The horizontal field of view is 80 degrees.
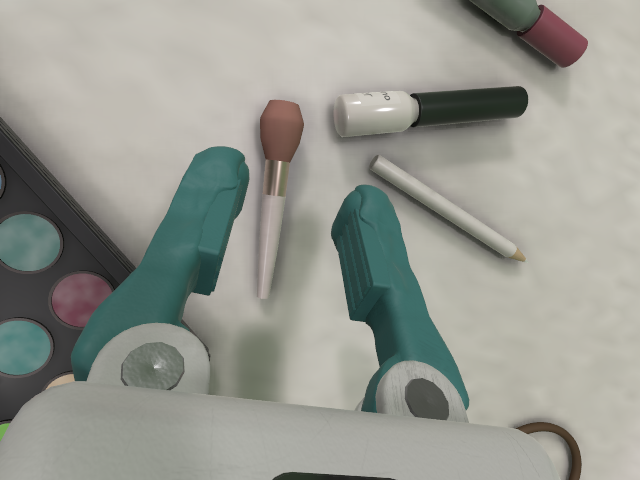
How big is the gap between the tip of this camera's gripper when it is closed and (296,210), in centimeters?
4.7

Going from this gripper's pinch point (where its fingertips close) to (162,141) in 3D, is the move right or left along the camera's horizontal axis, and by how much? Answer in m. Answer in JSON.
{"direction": "left", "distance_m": 0.054}

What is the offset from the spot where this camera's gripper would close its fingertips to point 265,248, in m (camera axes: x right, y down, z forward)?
(-0.014, 0.017, 0.036)

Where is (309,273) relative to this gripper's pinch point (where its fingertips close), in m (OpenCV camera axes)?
(0.004, 0.029, 0.052)

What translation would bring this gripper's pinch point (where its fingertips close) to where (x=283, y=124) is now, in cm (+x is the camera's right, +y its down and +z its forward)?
(-0.5, -3.1, 2.4)

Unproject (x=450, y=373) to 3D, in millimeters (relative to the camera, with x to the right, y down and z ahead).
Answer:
(28, 29, 83)

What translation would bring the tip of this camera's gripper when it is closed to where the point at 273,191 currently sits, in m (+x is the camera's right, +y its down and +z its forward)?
(-0.010, -0.006, 0.032)

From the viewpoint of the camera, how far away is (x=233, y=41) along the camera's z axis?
0.508ft

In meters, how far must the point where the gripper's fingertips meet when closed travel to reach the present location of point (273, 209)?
0.03

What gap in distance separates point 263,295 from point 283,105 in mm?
78

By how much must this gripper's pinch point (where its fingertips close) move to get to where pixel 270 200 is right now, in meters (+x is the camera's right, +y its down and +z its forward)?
(-0.011, -0.003, 0.032)

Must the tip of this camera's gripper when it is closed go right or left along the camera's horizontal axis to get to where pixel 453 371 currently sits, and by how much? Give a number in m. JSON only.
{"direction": "right", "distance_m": 0.038}

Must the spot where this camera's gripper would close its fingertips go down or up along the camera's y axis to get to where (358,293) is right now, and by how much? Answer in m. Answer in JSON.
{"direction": "down", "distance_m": 0.027}

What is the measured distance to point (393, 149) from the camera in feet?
0.58

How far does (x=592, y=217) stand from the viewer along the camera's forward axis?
21.4cm

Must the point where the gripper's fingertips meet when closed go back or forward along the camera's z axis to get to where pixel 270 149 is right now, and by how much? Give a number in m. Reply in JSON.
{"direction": "forward", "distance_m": 0.028}

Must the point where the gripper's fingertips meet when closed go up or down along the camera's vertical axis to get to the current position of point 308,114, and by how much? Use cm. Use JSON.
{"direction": "up", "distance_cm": 4.1}

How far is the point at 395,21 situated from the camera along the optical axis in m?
0.17
